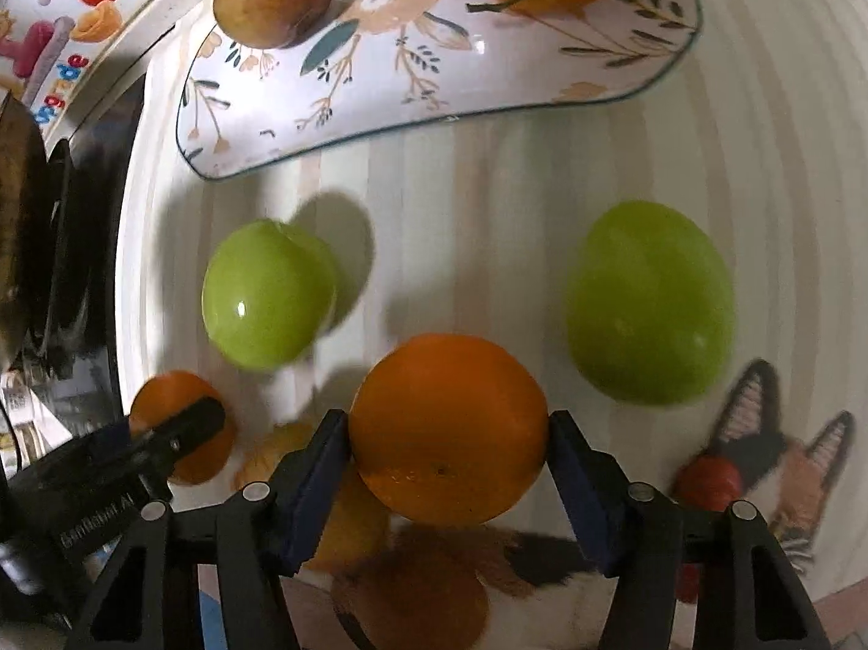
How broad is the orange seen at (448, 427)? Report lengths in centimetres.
I'd say 5.7 centimetres.
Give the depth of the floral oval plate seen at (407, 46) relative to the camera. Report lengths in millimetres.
Close to 141 millimetres.
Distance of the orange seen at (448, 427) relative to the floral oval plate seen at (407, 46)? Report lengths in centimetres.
Looks like 16.2 centimetres.
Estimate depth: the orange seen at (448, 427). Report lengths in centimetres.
I'd estimate 9.5 centimetres.
